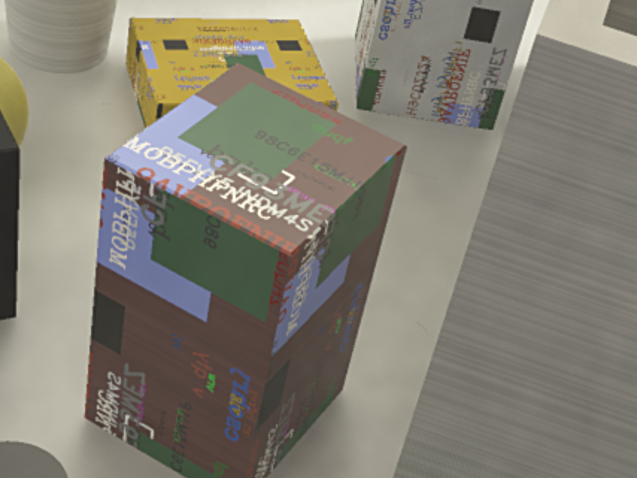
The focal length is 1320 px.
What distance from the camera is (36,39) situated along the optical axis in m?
0.634

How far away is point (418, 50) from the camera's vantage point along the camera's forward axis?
64.5 cm

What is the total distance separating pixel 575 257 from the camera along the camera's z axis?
0.340m

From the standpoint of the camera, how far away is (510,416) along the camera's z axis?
0.379 metres

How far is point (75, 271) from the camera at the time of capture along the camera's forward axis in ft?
1.781

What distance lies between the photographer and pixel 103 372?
0.463 m

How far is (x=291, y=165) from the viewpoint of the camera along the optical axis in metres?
0.421

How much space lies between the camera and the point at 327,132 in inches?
17.24

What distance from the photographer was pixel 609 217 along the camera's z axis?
1.082 feet
